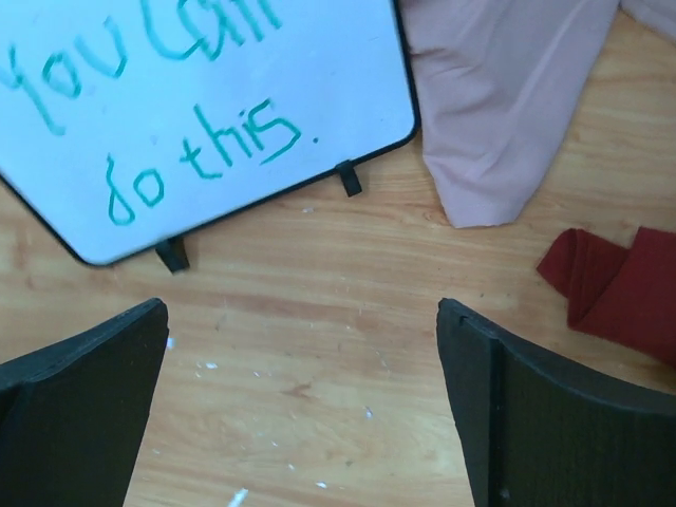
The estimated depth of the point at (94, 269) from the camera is 15.3 in.
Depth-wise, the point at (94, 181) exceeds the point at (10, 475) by 9.7 in.
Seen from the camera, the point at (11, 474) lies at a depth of 2.8 in.
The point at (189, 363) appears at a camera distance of 14.4 in.
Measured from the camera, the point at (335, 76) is 12.5 in away.
